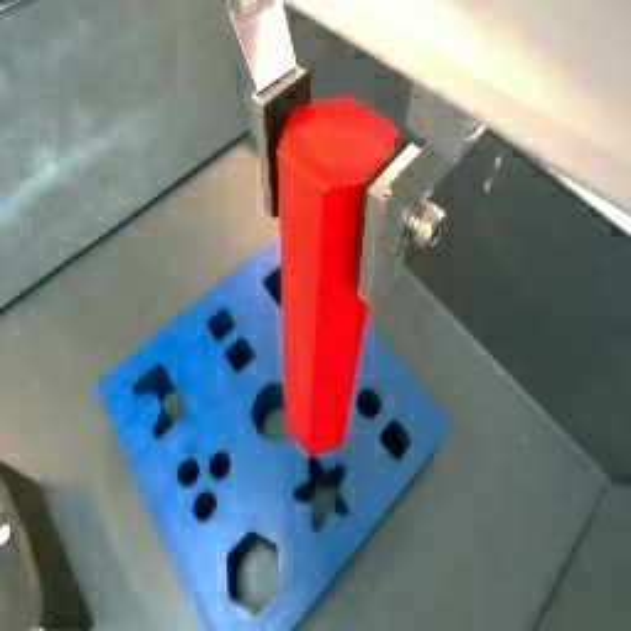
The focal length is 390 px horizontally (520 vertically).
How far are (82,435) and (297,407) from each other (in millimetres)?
295

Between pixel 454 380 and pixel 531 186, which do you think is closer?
pixel 531 186

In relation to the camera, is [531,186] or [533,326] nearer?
[531,186]

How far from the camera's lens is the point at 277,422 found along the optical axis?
1.268 feet

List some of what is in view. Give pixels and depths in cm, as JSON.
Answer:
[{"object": "rod", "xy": [324, 287], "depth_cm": 13.5}]

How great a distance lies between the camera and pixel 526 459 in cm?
37.5

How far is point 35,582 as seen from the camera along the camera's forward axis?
27.7 centimetres

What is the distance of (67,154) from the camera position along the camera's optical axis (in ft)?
1.44

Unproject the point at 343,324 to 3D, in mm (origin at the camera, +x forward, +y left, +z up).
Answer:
(152, -14, -3)

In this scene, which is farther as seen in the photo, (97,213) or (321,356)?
(97,213)

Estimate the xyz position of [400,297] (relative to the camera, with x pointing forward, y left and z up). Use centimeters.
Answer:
(45.2, -10.8, 1.6)

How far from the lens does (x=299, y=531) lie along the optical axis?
0.994 ft

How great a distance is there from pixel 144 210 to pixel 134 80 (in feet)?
0.39

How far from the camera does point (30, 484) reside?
34.8 centimetres

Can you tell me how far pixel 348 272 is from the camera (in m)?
0.13

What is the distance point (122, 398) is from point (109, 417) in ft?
0.05

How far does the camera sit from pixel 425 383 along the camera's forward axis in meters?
0.41

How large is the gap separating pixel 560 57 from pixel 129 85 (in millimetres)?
505
